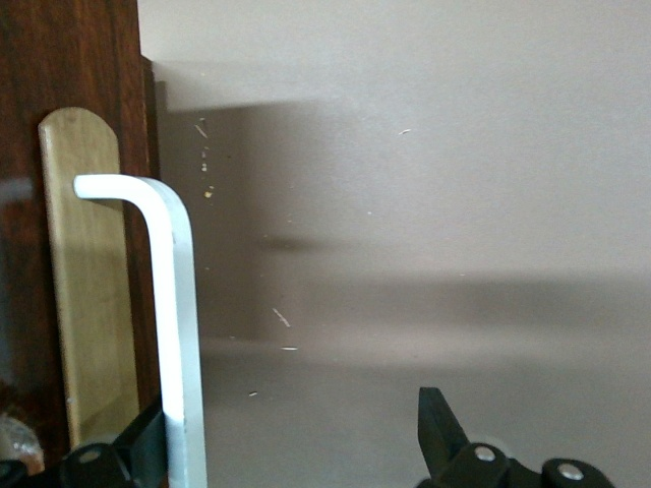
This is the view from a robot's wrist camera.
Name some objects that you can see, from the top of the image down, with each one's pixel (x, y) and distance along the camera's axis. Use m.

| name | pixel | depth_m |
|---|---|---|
| dark wooden cabinet | [55, 54] | 0.130 |
| white metal handle | [165, 214] | 0.118 |
| light wooden plate | [87, 238] | 0.135 |

